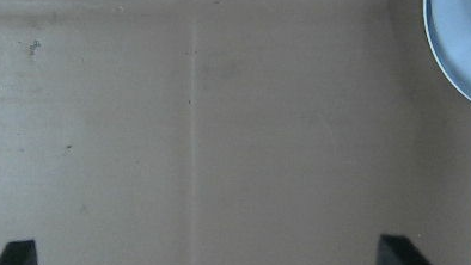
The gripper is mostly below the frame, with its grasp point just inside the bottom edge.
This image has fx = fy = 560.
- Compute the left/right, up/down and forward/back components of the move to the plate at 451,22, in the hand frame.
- 7.8 inches to the right; 2.1 inches up; 10.1 inches forward
